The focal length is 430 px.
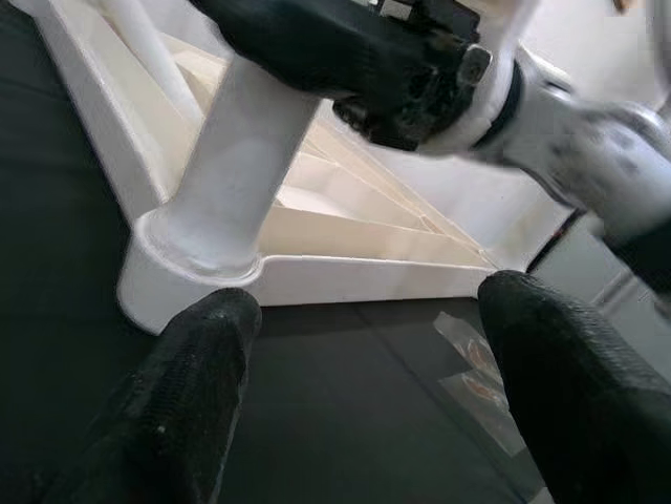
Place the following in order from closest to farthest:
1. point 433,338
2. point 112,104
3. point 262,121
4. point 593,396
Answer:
point 593,396 → point 262,121 → point 112,104 → point 433,338

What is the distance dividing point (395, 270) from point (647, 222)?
160 mm

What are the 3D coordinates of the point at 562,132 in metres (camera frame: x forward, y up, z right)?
(0.202, 0.056, 0.106)

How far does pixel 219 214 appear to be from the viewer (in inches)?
7.27

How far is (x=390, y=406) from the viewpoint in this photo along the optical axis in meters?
0.257

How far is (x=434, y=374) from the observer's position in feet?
1.032

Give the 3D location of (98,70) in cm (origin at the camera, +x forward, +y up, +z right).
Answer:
(30.1, 12.8, -17.0)

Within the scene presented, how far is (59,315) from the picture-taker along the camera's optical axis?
0.177 m

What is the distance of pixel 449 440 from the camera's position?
260 millimetres

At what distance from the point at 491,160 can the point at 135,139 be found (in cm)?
19.5

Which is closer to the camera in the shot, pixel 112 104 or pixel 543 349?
pixel 543 349

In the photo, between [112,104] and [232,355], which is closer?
[232,355]

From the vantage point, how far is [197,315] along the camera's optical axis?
0.082 meters

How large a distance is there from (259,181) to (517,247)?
0.411 m

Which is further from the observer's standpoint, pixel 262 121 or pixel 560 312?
pixel 262 121

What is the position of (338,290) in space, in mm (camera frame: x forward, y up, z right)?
(292, -26, 0)

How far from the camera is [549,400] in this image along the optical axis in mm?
71

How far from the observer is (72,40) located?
1.057 ft

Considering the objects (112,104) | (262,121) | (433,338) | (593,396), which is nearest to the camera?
(593,396)

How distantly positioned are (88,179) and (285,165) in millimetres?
152

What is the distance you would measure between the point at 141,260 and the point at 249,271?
4.8 centimetres

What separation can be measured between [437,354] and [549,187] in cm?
17.0

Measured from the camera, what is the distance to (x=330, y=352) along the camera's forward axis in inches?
10.49
